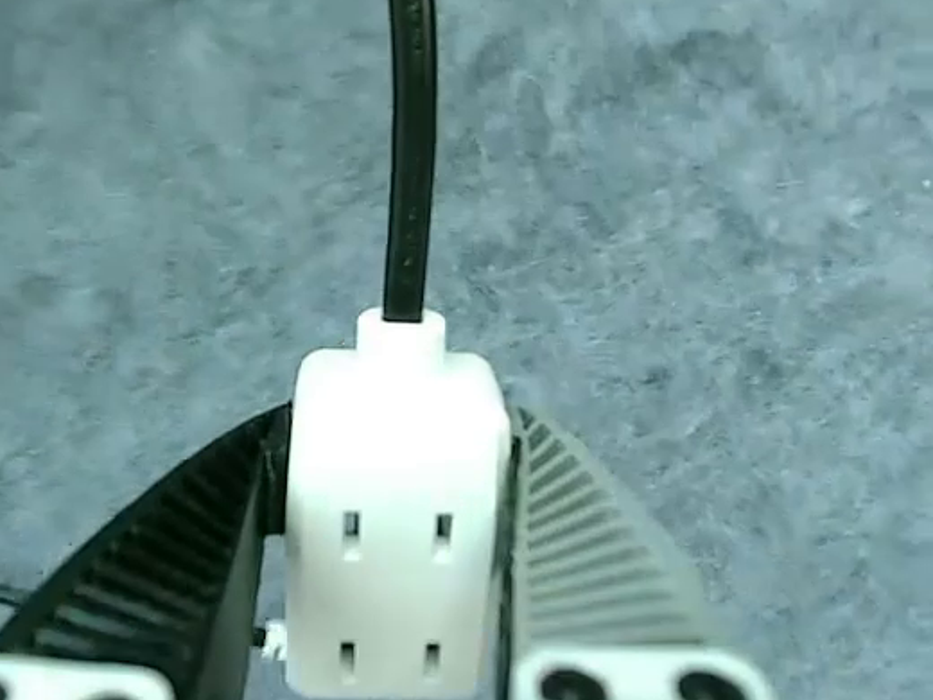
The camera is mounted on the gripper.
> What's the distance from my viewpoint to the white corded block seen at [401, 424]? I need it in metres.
0.111
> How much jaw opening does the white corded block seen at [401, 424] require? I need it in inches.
1.1
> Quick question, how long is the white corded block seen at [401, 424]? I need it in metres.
0.055
